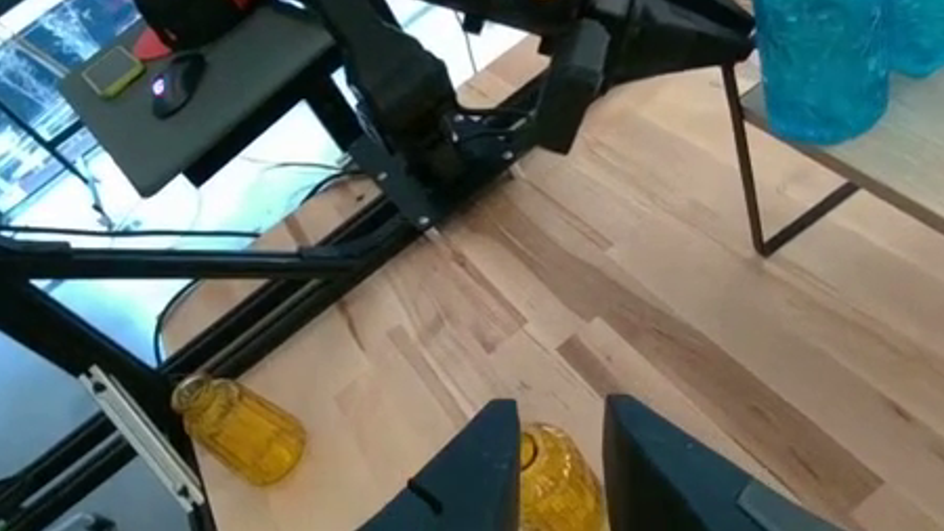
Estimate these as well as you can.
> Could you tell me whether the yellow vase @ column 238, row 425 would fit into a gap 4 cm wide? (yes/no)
no
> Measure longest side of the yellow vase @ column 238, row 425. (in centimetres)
close to 11.5 cm
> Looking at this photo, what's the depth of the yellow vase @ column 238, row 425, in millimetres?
About 542 mm.
